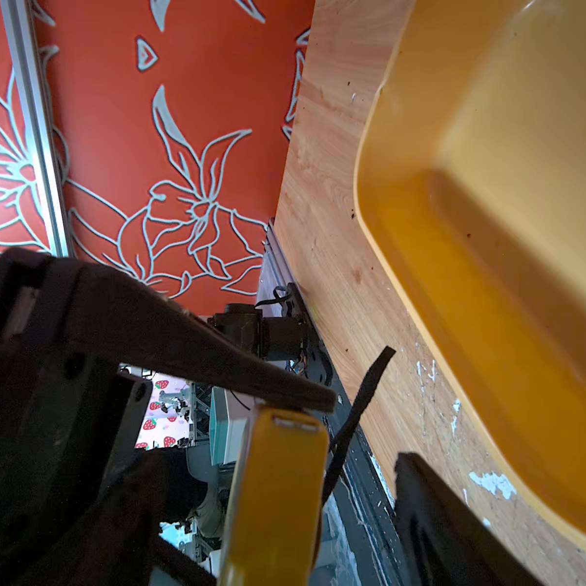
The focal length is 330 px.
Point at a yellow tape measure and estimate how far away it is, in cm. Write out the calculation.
Location: (272, 498)
Edge pixels: (230, 494), (320, 506)
Size in the image = √((320 − 230)² + (506 − 494)²) = 91 px
Physical size ≈ 2.4 cm
Depth = focal length × physical size ÷ size in the image = 330 × 2.4 ÷ 91 = 8.7 cm
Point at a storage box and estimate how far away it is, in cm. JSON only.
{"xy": [434, 284], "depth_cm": 20.1}
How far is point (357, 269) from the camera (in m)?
0.371
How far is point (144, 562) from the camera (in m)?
0.076
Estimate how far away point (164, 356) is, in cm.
9.3
